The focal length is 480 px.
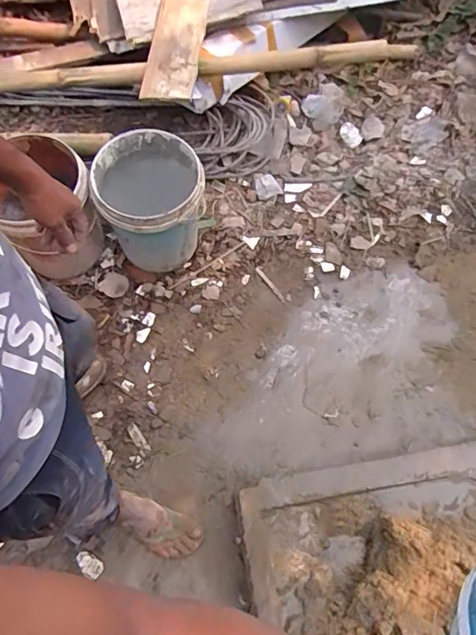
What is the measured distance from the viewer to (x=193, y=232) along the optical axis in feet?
5.222

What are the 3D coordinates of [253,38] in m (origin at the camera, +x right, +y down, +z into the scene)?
(0.056, -0.977, 1.695)

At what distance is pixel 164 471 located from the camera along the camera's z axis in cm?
135.7

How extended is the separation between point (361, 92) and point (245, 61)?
0.558 metres

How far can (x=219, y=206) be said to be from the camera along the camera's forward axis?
5.503ft

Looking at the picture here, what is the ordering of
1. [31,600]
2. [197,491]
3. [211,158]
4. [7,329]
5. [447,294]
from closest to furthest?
[31,600] < [7,329] < [197,491] < [447,294] < [211,158]

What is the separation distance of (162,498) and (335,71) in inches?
66.13

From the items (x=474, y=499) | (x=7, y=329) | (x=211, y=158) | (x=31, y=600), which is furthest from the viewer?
(x=211, y=158)

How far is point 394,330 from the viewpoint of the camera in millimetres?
1519

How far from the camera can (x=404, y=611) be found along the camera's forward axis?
3.525ft

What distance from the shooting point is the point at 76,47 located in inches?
71.75

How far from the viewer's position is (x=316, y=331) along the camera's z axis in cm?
151.3

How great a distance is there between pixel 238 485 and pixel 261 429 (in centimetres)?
16.7

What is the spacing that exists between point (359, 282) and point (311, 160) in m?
0.502

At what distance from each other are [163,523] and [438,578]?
66.5cm

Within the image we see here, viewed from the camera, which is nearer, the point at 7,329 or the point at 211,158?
the point at 7,329

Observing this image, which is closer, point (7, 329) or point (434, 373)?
point (7, 329)

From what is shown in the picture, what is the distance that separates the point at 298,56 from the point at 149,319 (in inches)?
37.07

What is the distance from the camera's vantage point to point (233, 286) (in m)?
1.579

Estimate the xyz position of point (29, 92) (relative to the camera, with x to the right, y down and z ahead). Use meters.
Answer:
(-0.787, -0.848, 1.821)

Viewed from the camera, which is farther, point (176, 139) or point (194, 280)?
point (194, 280)

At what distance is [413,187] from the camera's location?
5.553 feet

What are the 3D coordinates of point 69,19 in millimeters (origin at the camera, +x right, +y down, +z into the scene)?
(-658, -1165, 1891)
